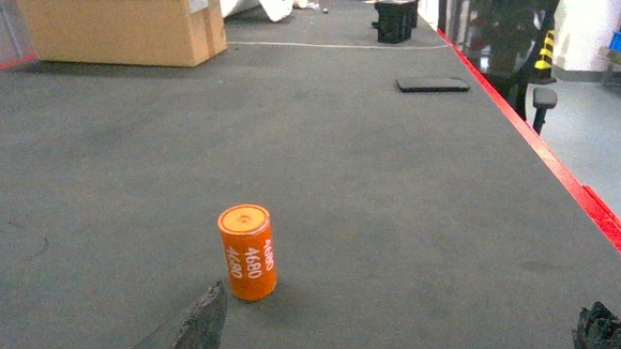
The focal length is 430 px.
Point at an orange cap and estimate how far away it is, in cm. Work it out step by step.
Location: (247, 253)
Edges: (240, 204), (260, 298)
Span in pixels = √((260 − 240)² + (298 − 204)²) = 96 px
True span ≈ 9.0 cm
Distance = focal length × true span / span in pixels = 430 × 9.0 / 96 = 40.3 cm
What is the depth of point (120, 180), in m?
0.608
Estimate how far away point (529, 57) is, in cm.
179.9
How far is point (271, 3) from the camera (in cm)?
186.5
